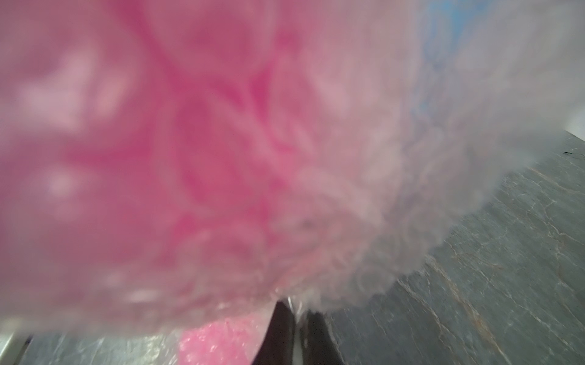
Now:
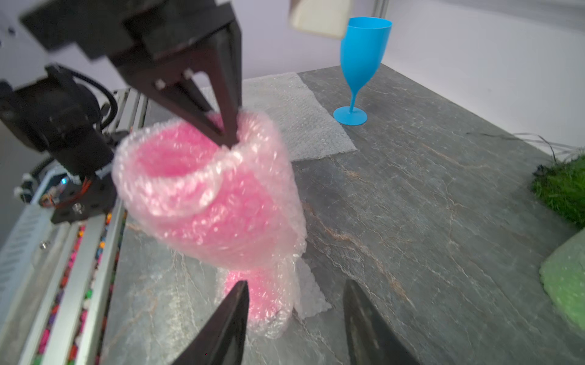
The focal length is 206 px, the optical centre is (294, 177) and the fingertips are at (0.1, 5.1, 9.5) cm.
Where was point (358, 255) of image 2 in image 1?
[422, 266]
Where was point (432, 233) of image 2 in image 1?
[530, 264]
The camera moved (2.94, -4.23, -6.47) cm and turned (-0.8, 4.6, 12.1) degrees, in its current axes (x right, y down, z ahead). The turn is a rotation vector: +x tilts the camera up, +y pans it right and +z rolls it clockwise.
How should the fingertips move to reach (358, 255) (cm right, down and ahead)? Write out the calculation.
Same point in image 1: (422, 266)
Lens distortion: small
With the camera's turn undone = (422, 266) rotated by (0.8, -4.6, -12.1) degrees = (414, 233)
Shift in x = 414 - 358 = 56 px
Pixels from centre = 414 - 294 = 120 px
Depth = (focal length * move right - pixels from centre * move ahead) / shift = (206 * 2.94 - 120 * (-6.47)) / 56 = (605.64 - (-776.4)) / 56 = 1382.04 / 56 = 24.7 cm
Right of the camera ~ 7.7 cm
Down from the camera ~ 8.7 cm
Offset = (right, down, depth) - fingertips = (7.7, 8.7, 24.7) - (0.1, 5.1, 9.5) = (7.6, 3.6, 15.2) cm
Is that point where the fingertips would close? no
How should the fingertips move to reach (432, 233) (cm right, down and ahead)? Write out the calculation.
Same point in image 1: (530, 264)
Lens distortion: small
With the camera's turn undone = (530, 264) rotated by (0.8, -4.6, -12.1) degrees = (505, 208)
Shift in x = 505 - 432 = 73 px
Pixels from centre = 505 - 294 = 211 px
Depth = (focal length * move right - pixels from centre * move ahead) / shift = (206 * 2.94 - 211 * (-6.47)) / 73 = (605.64 - (-1365.17)) / 73 = 1970.81 / 73 = 27.0 cm
Right of the camera ~ 18.1 cm
Down from the camera ~ 6.9 cm
Offset = (right, down, depth) - fingertips = (18.1, 6.9, 27.0) - (0.1, 5.1, 9.5) = (18.0, 1.8, 17.5) cm
Is that point where the fingertips would close? no
